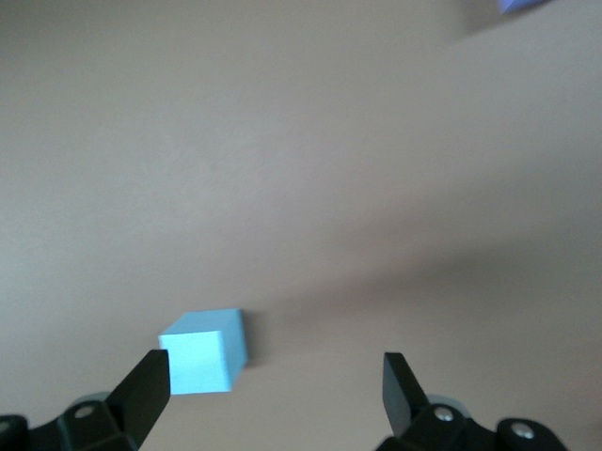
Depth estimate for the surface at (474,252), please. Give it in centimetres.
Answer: 35.2
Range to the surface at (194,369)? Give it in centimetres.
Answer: 32.5
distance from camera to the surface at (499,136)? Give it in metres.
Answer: 0.336
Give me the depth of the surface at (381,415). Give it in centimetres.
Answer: 38.2
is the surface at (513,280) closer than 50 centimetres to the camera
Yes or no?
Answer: yes
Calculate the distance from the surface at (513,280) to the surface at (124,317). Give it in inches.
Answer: 16.0
